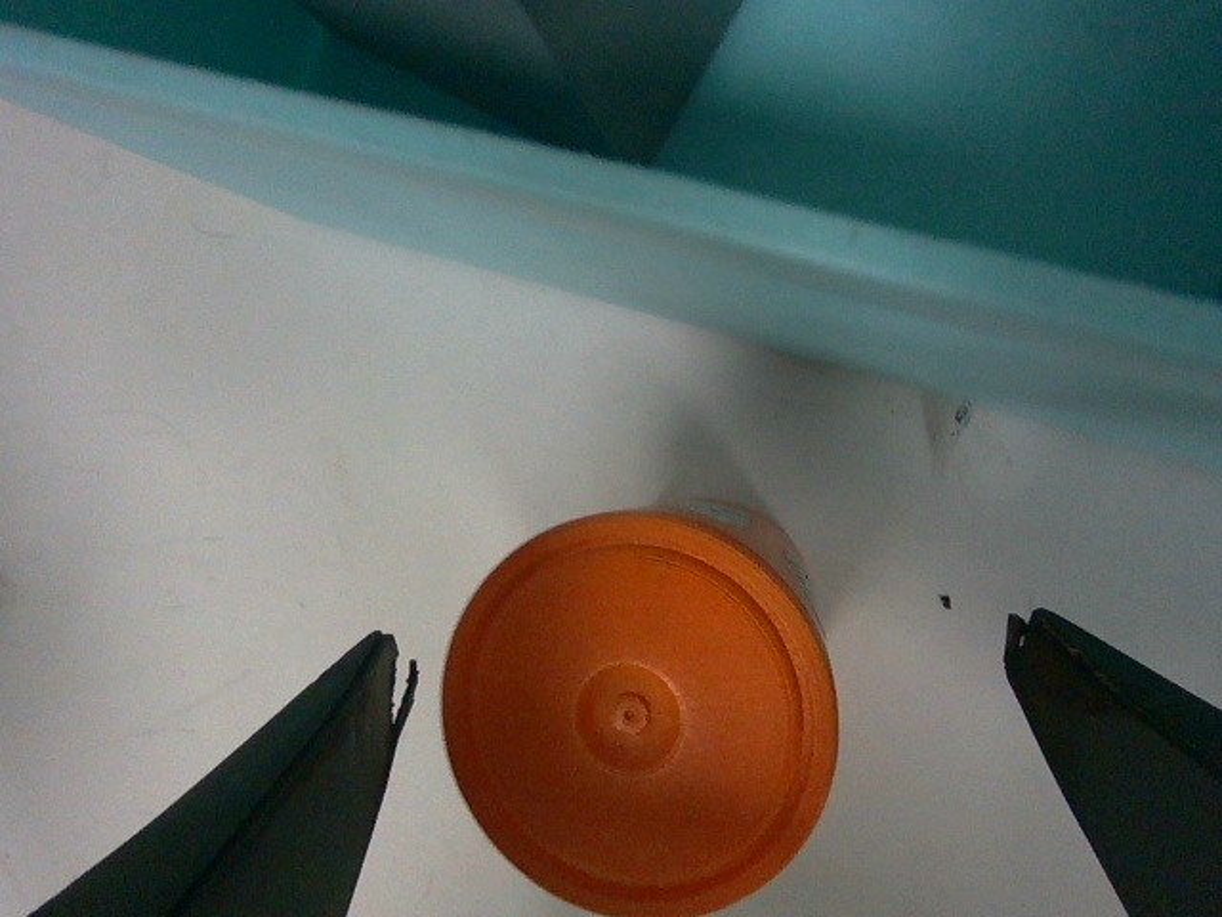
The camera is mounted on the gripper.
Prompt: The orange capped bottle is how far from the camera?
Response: Around 0.086 meters

